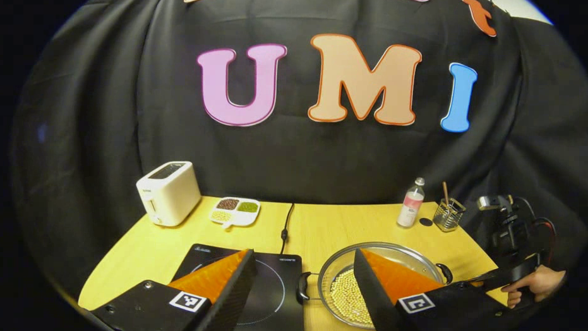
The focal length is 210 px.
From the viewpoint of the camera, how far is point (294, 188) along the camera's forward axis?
69.6 cm

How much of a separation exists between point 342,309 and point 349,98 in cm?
58.8

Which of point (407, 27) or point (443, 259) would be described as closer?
point (443, 259)

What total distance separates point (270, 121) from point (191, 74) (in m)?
0.339

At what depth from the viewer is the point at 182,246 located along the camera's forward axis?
45.1cm

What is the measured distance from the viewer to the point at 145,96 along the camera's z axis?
58.2 centimetres

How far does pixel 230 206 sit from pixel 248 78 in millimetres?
472

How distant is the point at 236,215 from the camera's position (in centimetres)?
60.3

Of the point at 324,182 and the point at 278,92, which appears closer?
the point at 278,92

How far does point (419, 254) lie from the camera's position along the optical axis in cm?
35.7

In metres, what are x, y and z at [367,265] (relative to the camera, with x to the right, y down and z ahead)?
(0.047, 0.075, 0.112)

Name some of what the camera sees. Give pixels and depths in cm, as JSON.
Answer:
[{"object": "induction cooktop", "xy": [275, 300], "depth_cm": 28.5}]

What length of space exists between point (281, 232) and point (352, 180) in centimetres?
31.6

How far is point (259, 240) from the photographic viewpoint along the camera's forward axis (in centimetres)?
51.9

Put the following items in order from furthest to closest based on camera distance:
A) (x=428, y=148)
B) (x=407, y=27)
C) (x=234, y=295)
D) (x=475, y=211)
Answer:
1. (x=475, y=211)
2. (x=428, y=148)
3. (x=407, y=27)
4. (x=234, y=295)

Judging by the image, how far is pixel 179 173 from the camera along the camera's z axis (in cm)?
55.7

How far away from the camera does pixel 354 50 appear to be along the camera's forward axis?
1.561 feet

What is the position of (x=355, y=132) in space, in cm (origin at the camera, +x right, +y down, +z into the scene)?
(18.8, -11.4, 59.5)
